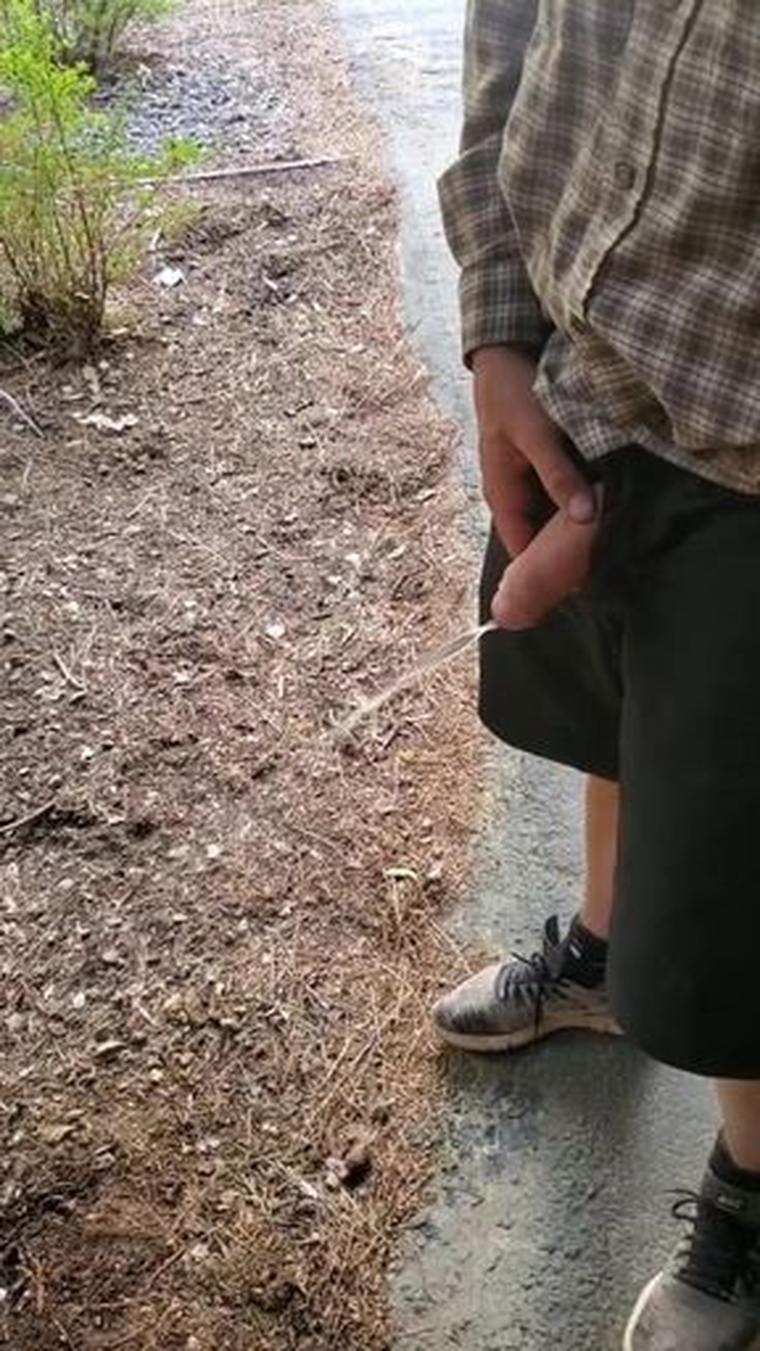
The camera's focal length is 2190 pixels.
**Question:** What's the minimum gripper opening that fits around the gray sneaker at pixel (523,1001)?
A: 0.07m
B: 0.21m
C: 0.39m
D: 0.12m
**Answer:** D

